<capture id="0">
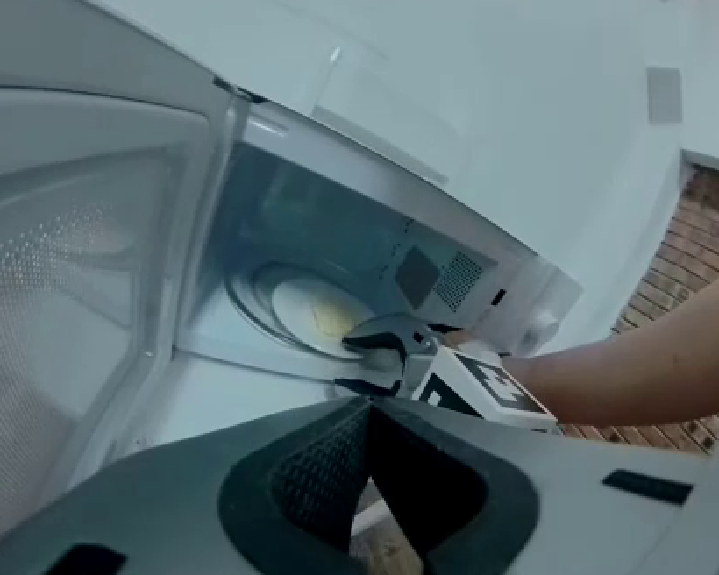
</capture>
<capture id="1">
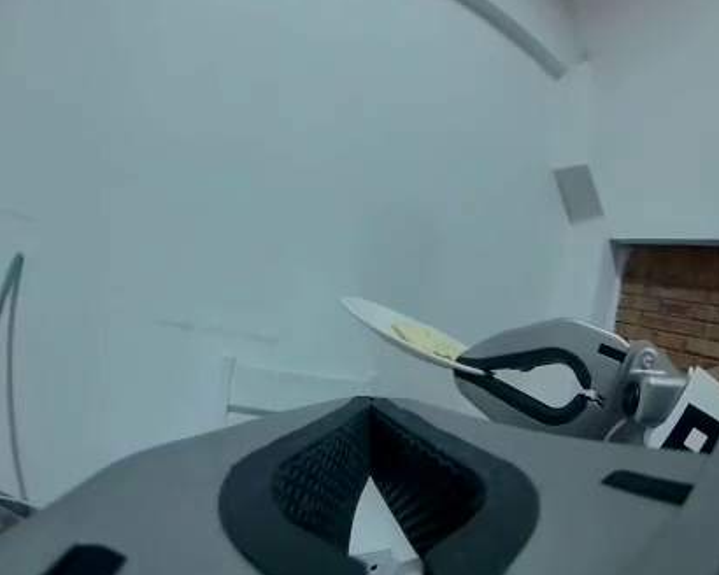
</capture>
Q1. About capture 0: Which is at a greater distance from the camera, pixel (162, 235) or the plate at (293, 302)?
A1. plate at (293, 302)

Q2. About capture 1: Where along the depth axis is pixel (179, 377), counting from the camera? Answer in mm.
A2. 500

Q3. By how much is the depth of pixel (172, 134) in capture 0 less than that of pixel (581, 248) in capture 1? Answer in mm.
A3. 705

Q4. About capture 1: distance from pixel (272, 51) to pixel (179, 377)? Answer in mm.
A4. 753

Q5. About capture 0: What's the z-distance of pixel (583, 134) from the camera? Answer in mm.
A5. 554

